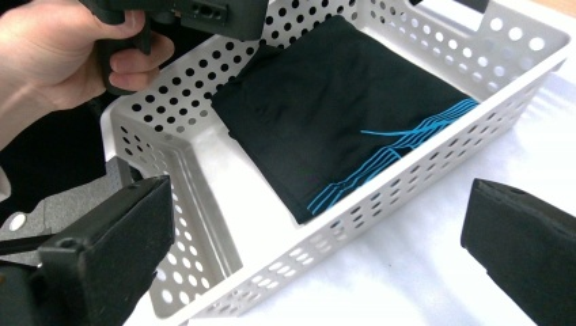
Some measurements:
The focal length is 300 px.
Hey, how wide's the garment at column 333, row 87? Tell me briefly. About 16.8 centimeters across.
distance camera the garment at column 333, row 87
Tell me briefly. Roughly 28.3 centimeters.
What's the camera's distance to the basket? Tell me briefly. Its depth is about 25.1 centimeters.
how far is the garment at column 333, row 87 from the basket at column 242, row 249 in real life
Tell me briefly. Just about 17.0 centimeters.
